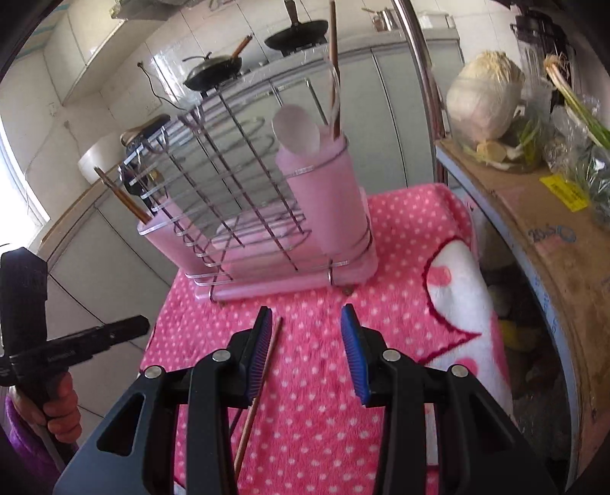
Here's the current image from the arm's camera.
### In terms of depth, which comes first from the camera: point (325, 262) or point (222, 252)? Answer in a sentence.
Comparing point (325, 262) with point (222, 252), the nearer to the camera is point (325, 262).

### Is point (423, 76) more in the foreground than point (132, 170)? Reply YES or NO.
NO

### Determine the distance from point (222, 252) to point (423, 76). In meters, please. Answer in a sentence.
The straight-line distance between point (222, 252) and point (423, 76) is 0.488 m.

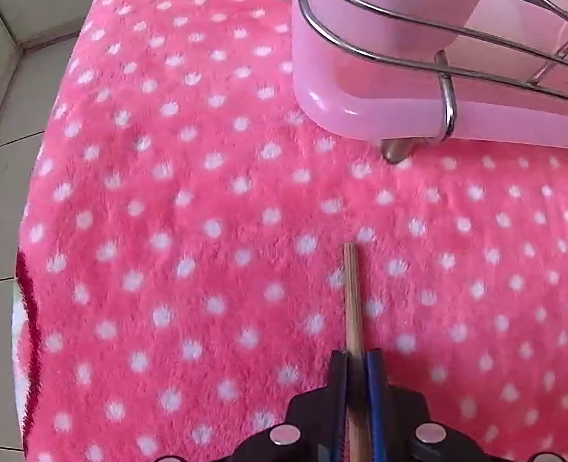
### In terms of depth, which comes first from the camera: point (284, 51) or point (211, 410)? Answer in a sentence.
Comparing point (284, 51) with point (211, 410), the nearer to the camera is point (211, 410).

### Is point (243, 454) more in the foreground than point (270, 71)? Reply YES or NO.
YES

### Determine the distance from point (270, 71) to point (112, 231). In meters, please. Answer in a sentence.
The straight-line distance between point (270, 71) and point (112, 231) is 0.094 m.

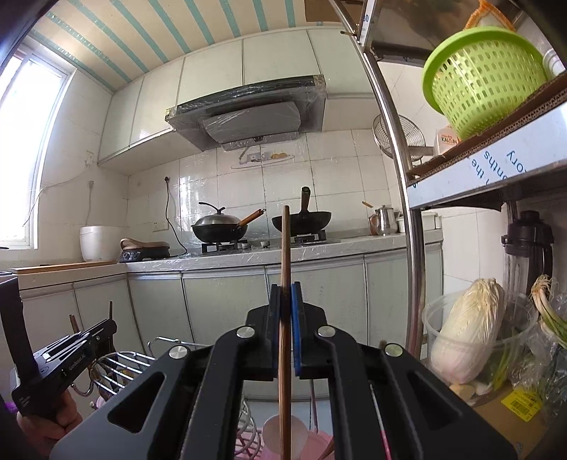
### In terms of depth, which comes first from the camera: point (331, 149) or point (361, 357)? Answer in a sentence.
Comparing point (331, 149) with point (361, 357), the nearer to the camera is point (361, 357).

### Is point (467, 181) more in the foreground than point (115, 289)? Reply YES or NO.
YES

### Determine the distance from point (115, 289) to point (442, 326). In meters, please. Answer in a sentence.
The straight-line distance between point (115, 289) and point (442, 326) is 1.266 m.

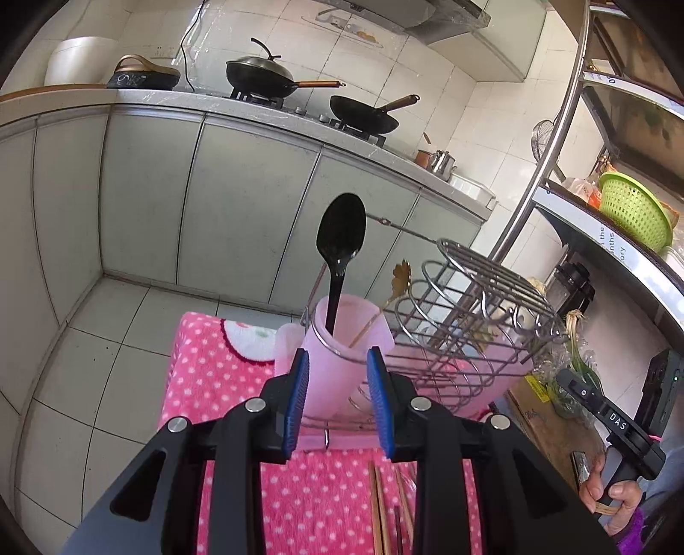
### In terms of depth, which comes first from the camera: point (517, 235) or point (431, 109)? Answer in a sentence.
Comparing point (517, 235) with point (431, 109), the nearer to the camera is point (517, 235).

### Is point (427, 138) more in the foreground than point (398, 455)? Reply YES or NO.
NO

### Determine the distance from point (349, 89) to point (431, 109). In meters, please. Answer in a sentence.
The straight-line distance between point (349, 89) and point (431, 109) is 0.492 m.

